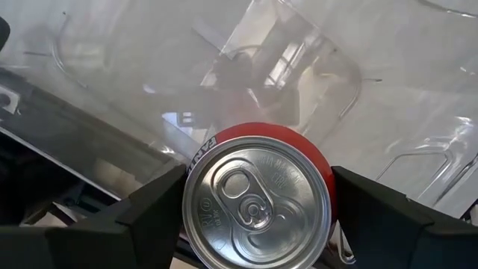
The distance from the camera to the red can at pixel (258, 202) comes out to 0.09 m.
